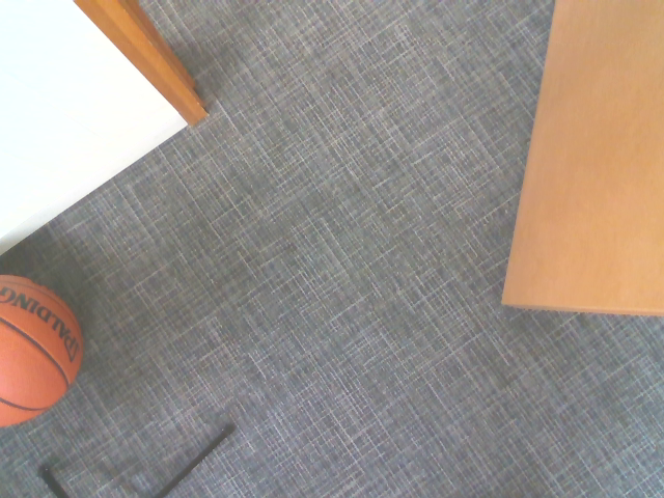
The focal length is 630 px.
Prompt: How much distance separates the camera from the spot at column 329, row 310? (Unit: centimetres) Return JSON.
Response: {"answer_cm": 109}

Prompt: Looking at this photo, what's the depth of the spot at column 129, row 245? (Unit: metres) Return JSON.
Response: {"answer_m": 1.10}

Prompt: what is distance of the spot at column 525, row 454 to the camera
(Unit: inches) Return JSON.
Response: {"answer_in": 42}

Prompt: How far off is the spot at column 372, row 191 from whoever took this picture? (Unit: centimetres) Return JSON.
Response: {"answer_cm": 110}

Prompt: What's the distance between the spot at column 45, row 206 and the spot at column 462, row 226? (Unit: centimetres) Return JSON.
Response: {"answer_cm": 70}

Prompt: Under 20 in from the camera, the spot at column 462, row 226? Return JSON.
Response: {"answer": false}

